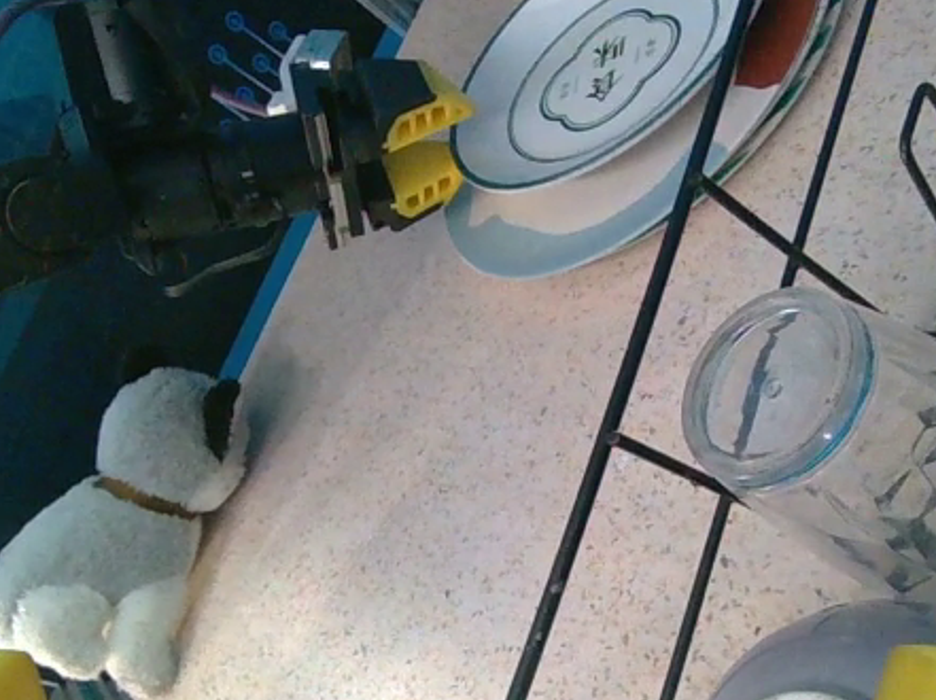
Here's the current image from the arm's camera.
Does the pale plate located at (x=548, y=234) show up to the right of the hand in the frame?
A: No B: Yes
B: Yes
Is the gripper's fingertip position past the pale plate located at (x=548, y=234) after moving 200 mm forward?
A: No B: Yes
A: No
